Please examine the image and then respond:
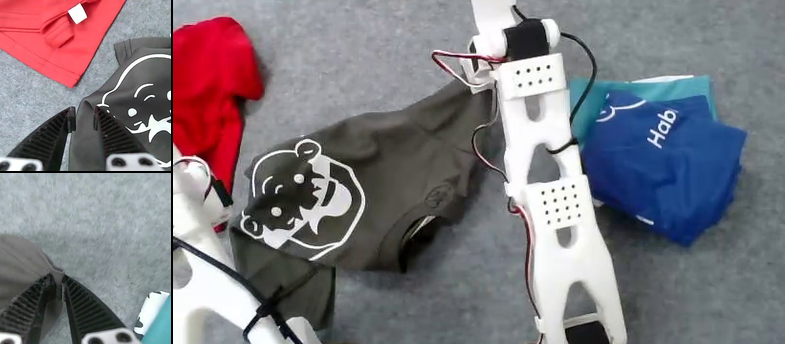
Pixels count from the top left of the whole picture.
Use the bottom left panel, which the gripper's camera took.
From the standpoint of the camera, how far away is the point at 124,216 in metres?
0.20

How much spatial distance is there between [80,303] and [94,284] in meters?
0.09

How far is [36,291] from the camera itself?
0.11m

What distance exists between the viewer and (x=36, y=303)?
0.326 ft

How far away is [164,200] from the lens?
0.656 ft

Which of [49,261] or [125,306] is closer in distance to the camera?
[49,261]

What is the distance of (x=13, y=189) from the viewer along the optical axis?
0.584 ft

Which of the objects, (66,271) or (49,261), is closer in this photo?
(49,261)

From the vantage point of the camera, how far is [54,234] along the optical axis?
187mm

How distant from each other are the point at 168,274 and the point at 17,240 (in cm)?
16.4

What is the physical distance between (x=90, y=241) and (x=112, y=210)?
0.134ft

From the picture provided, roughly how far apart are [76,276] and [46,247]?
1.76 inches

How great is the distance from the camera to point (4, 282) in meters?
0.17

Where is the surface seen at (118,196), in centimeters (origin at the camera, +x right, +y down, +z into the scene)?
(3.5, -6.6, 19.3)

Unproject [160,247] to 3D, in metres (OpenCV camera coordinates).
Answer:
(0.080, -0.012, 0.203)

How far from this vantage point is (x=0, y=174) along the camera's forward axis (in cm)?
17.5

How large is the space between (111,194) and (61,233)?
0.221ft

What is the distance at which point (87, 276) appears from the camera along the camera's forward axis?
195 millimetres

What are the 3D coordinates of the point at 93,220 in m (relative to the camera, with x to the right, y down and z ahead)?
(0.008, -0.040, 0.192)

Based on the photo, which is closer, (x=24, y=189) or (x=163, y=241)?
(x=24, y=189)

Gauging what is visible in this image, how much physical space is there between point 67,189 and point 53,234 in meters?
0.05
